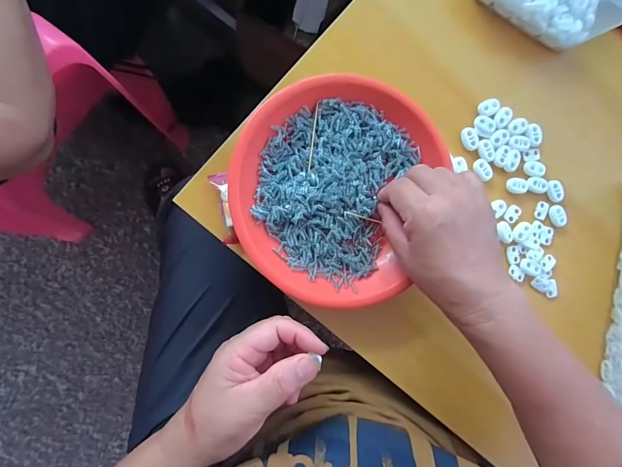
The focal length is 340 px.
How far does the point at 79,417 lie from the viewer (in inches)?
30.39

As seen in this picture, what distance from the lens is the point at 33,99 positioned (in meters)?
0.270

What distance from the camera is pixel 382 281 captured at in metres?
0.301

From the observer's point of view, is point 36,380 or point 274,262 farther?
point 36,380

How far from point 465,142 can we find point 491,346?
0.194m

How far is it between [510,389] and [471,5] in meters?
0.366

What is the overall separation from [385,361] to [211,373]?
17.2cm

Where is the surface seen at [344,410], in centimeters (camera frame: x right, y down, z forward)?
(2.9, 15.4, 29.6)

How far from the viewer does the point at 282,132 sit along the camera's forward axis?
29.2cm

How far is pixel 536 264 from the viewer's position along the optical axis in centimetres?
33.9

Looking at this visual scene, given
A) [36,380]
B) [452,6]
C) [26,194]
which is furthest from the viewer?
[36,380]

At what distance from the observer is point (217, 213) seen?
288mm

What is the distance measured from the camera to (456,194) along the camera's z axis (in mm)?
249

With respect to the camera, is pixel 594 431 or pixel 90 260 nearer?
pixel 594 431

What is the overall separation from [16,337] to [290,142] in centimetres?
84.3

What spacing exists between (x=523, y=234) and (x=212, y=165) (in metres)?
0.306

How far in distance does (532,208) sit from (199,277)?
352 millimetres

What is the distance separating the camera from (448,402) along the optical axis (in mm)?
323

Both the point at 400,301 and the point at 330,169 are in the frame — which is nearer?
the point at 330,169

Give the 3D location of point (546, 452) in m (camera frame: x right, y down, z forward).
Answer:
(0.180, 0.167, 0.258)

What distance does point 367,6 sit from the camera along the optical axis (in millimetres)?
323

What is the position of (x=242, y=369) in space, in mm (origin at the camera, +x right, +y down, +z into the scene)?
(-48, 96, 238)

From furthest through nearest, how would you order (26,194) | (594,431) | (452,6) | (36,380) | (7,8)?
(36,380), (26,194), (452,6), (7,8), (594,431)
